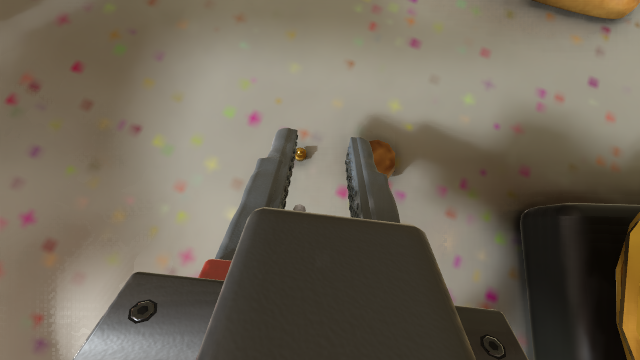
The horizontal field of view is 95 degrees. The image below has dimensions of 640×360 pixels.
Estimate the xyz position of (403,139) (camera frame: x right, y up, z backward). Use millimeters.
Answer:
(66, 32, -234)

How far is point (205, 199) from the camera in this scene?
21.7cm

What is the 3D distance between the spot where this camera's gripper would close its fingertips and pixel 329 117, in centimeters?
7.3

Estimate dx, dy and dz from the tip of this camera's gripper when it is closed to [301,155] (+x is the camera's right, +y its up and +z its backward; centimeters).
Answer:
(-1.5, -0.1, -5.2)

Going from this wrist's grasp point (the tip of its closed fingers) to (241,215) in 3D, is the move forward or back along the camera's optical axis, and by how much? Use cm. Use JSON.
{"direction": "back", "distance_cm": 7.2}

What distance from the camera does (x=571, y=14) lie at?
0.872ft

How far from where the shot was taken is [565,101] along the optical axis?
249 millimetres

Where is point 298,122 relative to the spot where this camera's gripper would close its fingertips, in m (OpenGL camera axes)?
(-0.018, 0.026, -0.064)

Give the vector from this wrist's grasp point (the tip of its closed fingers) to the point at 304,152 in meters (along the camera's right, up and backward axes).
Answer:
(-0.013, 0.001, -0.052)

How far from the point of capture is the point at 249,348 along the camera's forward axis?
31 mm

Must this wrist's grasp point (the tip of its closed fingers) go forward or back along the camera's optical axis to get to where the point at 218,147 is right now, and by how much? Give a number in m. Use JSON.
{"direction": "forward", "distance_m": 0.057}

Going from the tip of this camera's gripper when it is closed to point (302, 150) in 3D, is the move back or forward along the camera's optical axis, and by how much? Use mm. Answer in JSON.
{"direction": "forward", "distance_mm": 48}

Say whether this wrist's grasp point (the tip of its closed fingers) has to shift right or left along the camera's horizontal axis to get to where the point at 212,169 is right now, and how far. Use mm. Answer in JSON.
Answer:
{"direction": "left", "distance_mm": 82}

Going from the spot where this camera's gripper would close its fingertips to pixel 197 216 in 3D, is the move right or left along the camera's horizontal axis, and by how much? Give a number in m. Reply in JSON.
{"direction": "left", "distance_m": 0.090}

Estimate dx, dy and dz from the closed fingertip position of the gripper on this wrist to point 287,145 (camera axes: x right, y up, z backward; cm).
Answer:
(-1.7, -0.2, 2.4)

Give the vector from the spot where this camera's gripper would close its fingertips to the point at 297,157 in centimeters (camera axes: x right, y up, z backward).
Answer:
(-1.8, -0.2, -5.1)

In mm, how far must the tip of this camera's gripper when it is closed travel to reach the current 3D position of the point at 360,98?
91
